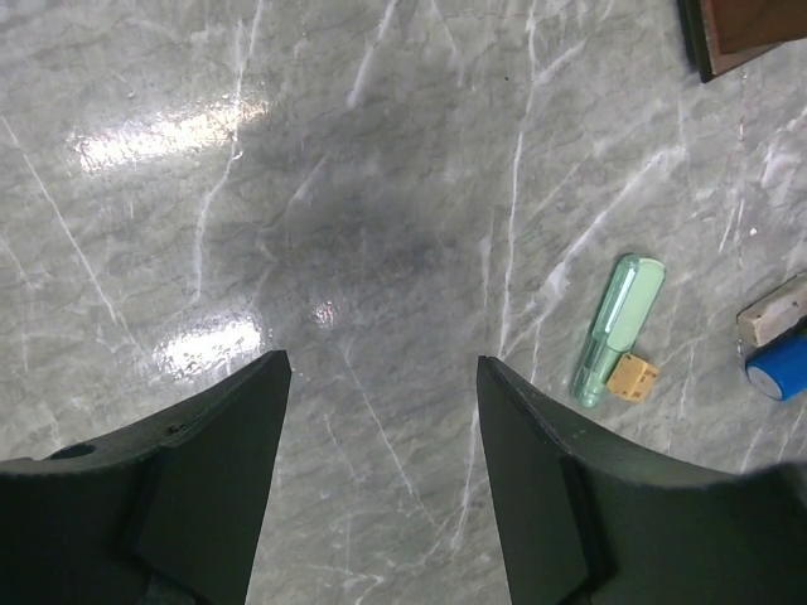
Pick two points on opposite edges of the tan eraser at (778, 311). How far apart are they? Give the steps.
Physical span ≈ 2.3 cm
Endpoints: (767, 295), (789, 327)
Span in pixels = sqrt((789 - 767)^2 + (327 - 295)^2) = 39 px
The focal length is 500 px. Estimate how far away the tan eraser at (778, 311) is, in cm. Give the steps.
Depth = focal length * physical span / span in pixels = 500 * 2.3 / 39 = 29.5 cm
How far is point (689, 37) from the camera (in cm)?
22.7
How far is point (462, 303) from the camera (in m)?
0.242
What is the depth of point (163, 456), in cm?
7.3
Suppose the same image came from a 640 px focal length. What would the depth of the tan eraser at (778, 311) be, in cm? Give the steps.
Depth = focal length * physical span / span in pixels = 640 * 2.3 / 39 = 37.7 cm
